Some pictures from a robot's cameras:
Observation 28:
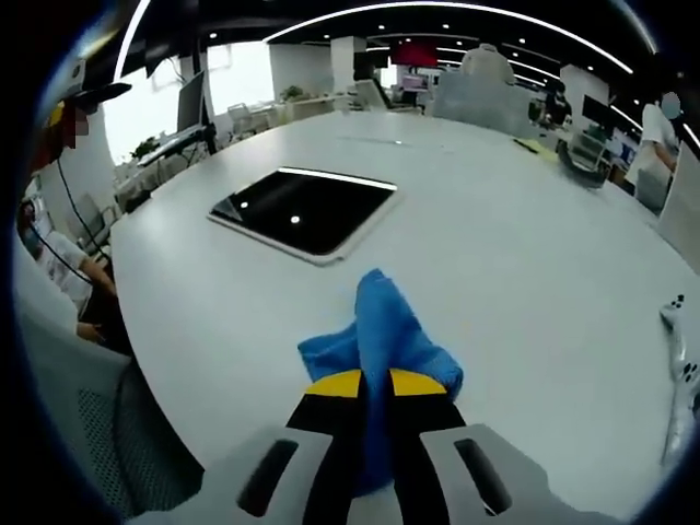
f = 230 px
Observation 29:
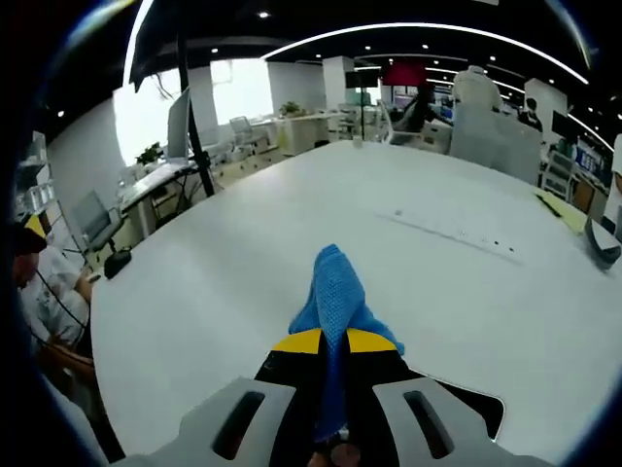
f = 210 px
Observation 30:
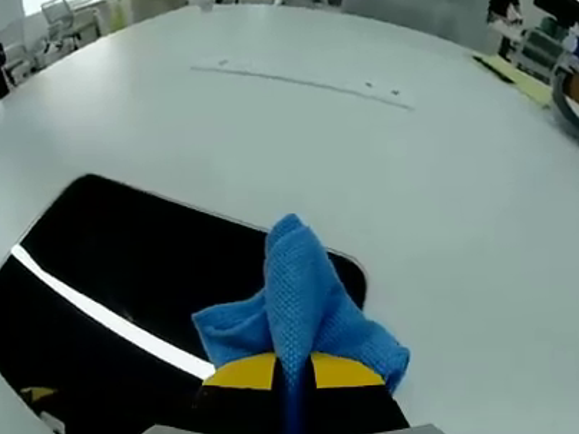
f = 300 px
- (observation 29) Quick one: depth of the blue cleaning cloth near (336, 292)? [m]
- about 0.122m
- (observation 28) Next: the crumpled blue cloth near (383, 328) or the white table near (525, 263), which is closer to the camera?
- the crumpled blue cloth
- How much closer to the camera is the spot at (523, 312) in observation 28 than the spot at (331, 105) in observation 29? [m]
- 4.944m
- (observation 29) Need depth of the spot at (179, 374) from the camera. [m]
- about 0.150m
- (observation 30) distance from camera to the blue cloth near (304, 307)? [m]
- about 0.116m
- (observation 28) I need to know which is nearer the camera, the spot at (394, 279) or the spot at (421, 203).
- the spot at (394, 279)
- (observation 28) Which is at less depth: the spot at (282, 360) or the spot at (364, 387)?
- the spot at (364, 387)
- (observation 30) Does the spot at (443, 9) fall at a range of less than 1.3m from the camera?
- yes
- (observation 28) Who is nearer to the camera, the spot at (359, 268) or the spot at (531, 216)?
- the spot at (359, 268)
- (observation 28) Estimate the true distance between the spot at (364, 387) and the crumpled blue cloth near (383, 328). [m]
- about 0.036m
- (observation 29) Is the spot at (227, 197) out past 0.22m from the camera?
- yes
